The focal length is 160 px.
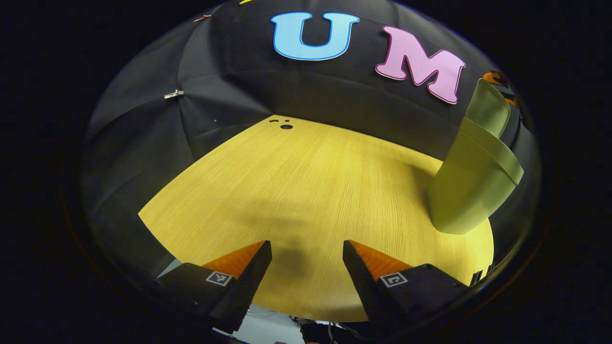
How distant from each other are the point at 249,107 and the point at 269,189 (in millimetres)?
545

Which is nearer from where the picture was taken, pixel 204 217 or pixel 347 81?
pixel 204 217

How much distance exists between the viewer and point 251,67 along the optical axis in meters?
0.471

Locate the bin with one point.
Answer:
[471, 186]

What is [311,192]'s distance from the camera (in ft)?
1.167

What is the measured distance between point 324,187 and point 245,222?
206 millimetres

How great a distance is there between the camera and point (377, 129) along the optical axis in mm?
584

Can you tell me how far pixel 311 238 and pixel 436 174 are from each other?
0.416 m

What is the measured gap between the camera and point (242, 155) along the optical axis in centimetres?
44.5

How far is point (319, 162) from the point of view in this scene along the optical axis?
454 millimetres

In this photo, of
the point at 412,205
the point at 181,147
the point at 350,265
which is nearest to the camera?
the point at 350,265

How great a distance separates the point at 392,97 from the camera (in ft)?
1.450

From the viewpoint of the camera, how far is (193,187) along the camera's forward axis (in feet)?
1.049

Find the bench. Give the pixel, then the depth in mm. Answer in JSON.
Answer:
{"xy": [306, 191], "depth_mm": 357}

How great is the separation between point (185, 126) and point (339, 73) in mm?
705

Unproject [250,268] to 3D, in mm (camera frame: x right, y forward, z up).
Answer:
(-43, 92, -79)

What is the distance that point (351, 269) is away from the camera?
11.6 cm

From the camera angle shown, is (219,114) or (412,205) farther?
(219,114)

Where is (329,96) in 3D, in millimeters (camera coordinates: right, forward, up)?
(91, 535, 371)
